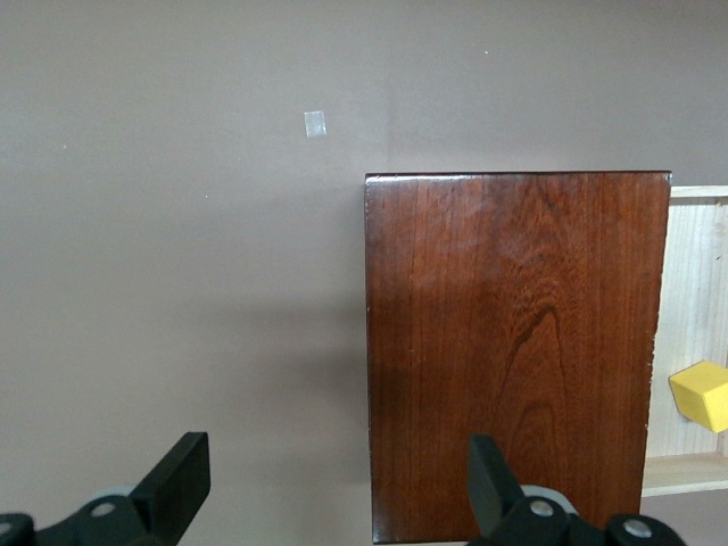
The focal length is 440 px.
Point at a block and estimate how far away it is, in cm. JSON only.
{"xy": [698, 387], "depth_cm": 46.7}
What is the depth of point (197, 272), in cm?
57.6
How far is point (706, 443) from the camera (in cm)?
52.1
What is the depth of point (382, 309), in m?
0.376
